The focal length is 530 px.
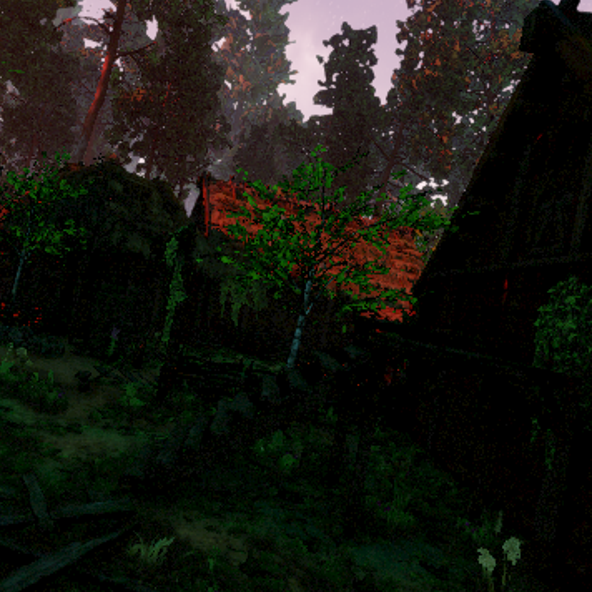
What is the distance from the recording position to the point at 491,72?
67.2 m

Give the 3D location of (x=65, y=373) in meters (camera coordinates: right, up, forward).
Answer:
(-5.18, -1.73, 11.40)

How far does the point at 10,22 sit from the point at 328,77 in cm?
3741

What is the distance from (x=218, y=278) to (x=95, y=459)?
55.0 feet

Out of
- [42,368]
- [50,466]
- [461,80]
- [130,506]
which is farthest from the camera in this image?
[461,80]

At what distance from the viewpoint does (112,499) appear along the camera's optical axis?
5190 millimetres

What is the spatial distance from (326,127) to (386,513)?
225ft

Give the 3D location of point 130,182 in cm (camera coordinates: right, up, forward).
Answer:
(-629, 432, 1932)

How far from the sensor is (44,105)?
5878cm

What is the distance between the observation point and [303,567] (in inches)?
204

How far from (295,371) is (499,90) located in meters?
79.5

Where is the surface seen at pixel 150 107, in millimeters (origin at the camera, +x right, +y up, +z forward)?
(-14833, 19142, 51753)

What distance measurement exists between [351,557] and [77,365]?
9.26 metres

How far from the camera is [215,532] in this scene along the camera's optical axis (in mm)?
5407

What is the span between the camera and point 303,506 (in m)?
6.50

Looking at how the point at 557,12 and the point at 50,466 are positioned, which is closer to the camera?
the point at 50,466

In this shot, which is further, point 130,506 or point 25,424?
point 25,424

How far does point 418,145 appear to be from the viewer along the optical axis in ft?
224

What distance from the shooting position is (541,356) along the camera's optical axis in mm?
7836

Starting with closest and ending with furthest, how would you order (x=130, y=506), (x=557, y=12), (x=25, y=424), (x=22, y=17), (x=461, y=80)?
(x=130, y=506) < (x=25, y=424) < (x=557, y=12) < (x=22, y=17) < (x=461, y=80)

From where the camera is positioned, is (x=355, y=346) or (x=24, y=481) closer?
(x=24, y=481)

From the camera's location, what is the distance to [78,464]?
6.30 meters

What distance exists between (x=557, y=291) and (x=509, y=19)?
81393 millimetres
